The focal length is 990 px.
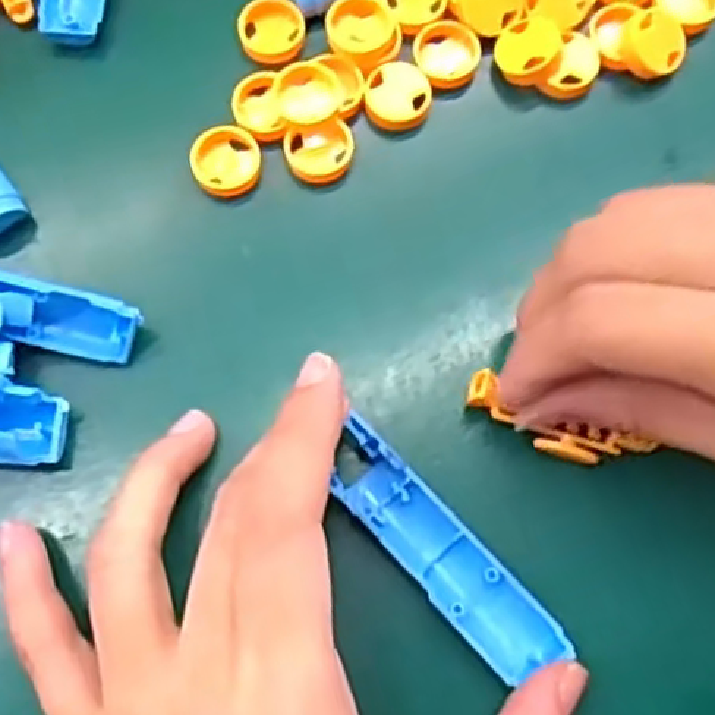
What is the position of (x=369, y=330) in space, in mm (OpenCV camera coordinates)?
(3, -8, 273)

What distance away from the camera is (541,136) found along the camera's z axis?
0.291 meters

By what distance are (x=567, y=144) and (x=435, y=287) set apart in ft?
0.197

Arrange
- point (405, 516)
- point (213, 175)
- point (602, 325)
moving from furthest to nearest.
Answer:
point (213, 175), point (405, 516), point (602, 325)

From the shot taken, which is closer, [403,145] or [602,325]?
[602,325]

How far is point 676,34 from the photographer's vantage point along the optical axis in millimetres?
282

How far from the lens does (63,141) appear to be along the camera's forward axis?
0.285 meters

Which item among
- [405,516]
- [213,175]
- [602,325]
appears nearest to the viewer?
[602,325]

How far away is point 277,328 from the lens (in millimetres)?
274

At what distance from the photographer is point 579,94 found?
286 mm

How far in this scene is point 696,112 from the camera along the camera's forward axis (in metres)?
0.290

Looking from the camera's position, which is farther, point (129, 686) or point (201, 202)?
point (201, 202)

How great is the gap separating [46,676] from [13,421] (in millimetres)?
61

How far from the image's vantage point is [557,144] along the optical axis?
290 mm

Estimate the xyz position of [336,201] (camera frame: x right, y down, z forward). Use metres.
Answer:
(-0.006, -0.045, 0.283)

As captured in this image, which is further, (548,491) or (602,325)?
(548,491)

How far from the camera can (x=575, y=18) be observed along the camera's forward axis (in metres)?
0.284

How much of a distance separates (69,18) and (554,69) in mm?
142

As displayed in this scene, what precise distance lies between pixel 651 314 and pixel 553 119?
106 mm

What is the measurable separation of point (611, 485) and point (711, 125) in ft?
0.365

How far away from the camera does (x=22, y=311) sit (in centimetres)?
25.0

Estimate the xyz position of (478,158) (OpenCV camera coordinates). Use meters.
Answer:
(0.035, -0.058, 0.289)

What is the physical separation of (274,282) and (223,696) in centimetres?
11.8
